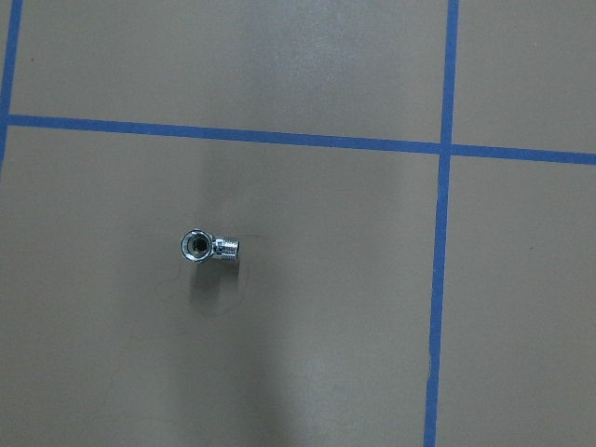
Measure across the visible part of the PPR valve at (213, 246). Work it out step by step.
Physical span ~ 4.6 cm
Opposite edges: (181, 246), (238, 246)
Span in the image = 238 - 181 = 57 px
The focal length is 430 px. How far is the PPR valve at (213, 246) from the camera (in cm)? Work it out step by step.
Distance = focal length * physical span / span in the image = 430 * 4.6 / 57 = 34.7 cm
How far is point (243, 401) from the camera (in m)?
0.376
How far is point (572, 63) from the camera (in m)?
0.395
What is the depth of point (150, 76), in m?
0.391
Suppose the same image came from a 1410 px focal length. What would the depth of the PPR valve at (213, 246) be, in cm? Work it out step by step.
Distance = focal length * physical span / span in the image = 1410 * 4.6 / 57 = 113.8 cm
